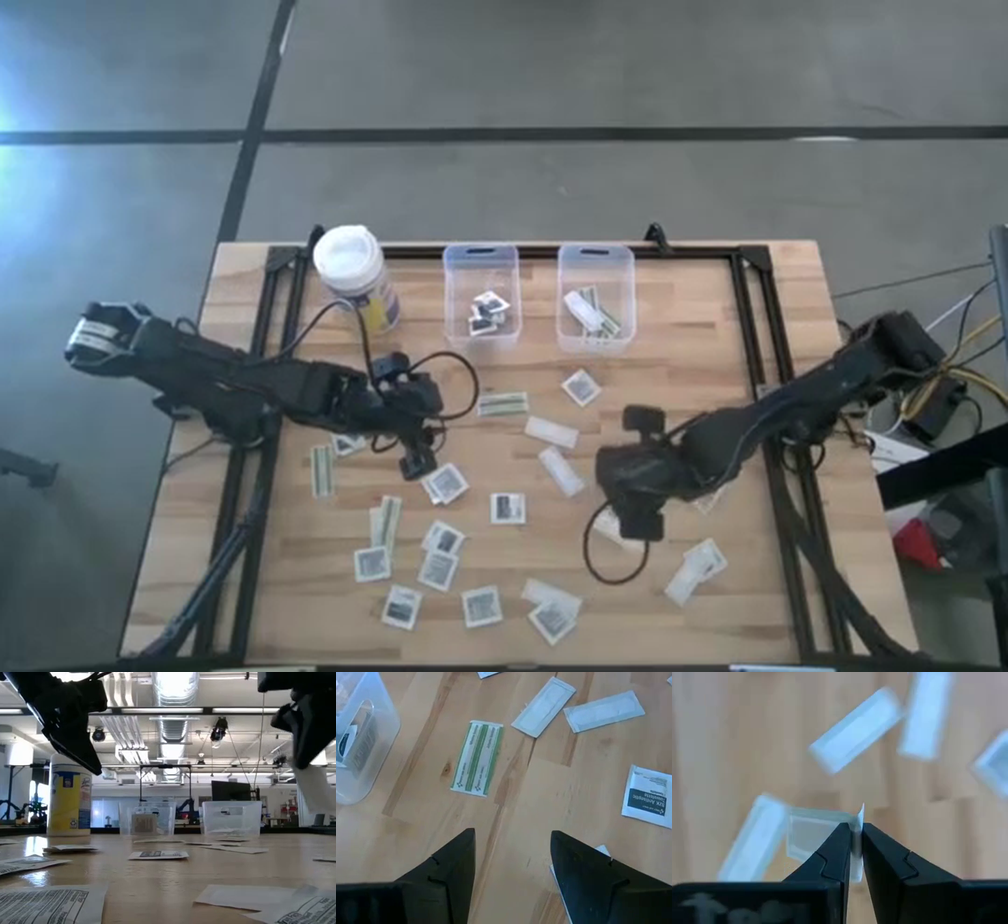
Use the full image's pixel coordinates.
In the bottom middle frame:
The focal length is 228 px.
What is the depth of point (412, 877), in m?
0.06
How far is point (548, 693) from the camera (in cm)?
27.4
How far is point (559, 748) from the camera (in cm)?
25.1
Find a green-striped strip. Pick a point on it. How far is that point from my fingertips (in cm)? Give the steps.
Where the fingertips would meet: pixel (516, 839), depth ~ 11.0 cm
Green-striped strip: pixel (478, 766), depth ~ 24.7 cm
Ahead = object depth - fingertip depth = 24.7 - 11.0 = 13.7 cm
Right of the fingertips ~ -2.9 cm
Down from the fingertips ~ -5.5 cm
Straight-line distance = sqrt(ahead**2 + right**2 + down**2) = sqrt(13.7**2 + (-2.9)**2 + (-5.5)**2) = 15.0 cm
